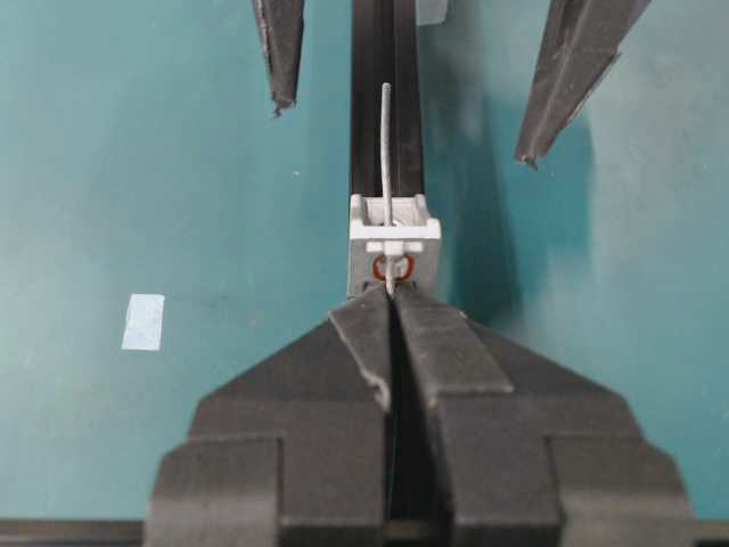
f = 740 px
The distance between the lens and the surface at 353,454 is 73 mm.
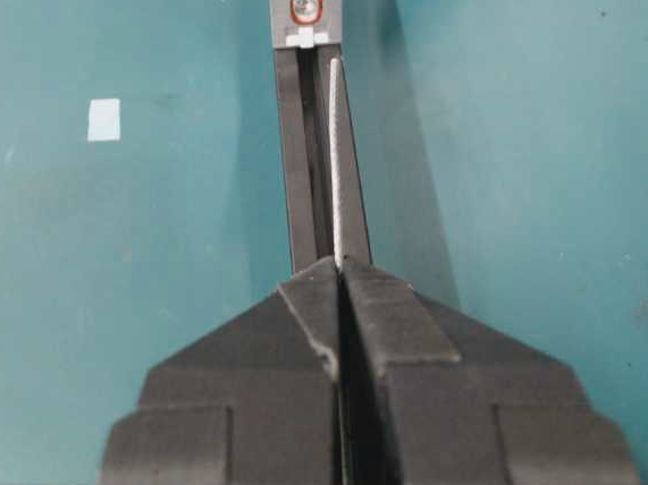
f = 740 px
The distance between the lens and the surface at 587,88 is 253 mm.
